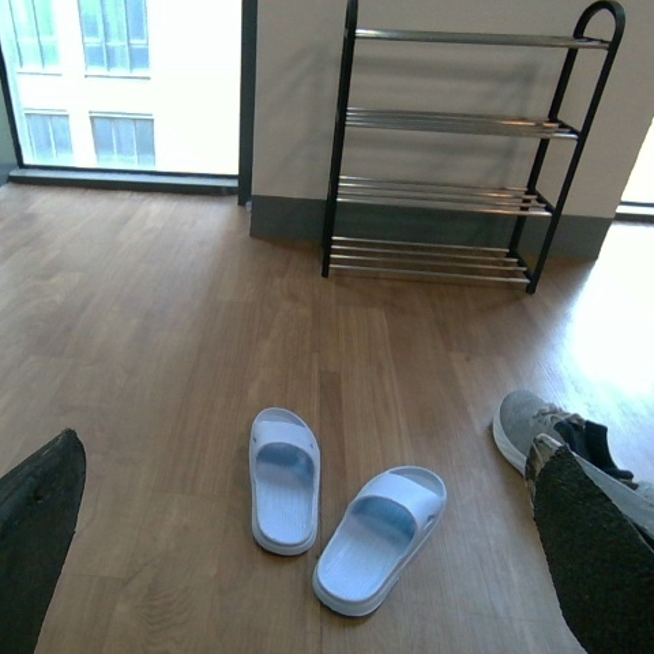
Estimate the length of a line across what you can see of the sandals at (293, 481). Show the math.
Real span ≈ 8.7 cm
Opposite edges: (251, 481), (319, 481)
Span in the image = 319 - 251 = 68 px
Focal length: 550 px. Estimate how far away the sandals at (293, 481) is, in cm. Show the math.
Depth = focal length · real span / span in the image = 550 · 8.7 / 68 = 70.4 cm
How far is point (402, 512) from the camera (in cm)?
62.8
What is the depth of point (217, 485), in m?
0.74
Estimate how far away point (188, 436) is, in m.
0.82
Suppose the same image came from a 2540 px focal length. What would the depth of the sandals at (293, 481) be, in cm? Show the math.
Depth = focal length · real span / span in the image = 2540 · 8.7 / 68 = 325.0 cm
